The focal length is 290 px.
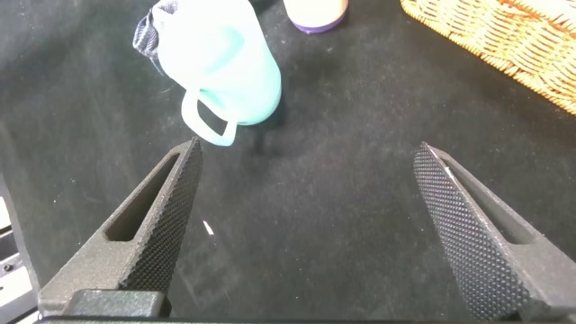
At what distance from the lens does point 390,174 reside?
237mm

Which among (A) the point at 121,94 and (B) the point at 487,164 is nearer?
(B) the point at 487,164

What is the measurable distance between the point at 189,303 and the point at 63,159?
23.8 centimetres

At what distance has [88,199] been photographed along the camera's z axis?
31.8 cm

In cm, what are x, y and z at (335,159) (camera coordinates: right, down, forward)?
(4.3, -0.5, 25.3)

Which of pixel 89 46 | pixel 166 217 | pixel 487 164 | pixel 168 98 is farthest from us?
pixel 89 46

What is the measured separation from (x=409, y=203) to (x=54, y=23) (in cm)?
53.1

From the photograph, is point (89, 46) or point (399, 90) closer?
point (399, 90)

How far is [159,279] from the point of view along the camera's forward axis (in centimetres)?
8.7

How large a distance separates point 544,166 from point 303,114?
18.7cm

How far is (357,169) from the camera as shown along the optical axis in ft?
0.805

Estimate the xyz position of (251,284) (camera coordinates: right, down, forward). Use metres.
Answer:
(-0.029, 0.100, 0.244)

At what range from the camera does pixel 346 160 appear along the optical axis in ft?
0.821

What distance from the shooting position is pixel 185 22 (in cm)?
22.5

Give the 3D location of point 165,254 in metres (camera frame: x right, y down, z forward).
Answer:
(-0.038, 0.028, 0.091)

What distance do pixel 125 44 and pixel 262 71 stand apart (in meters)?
0.243

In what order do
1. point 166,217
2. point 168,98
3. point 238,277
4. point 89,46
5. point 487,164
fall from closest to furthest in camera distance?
1. point 166,217
2. point 487,164
3. point 238,277
4. point 168,98
5. point 89,46

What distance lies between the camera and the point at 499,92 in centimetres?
22.9

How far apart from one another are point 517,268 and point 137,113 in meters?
0.356

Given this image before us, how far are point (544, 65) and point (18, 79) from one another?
601mm

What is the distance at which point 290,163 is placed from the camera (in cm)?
26.4

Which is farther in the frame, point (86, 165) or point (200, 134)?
point (86, 165)

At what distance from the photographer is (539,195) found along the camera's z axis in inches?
7.98
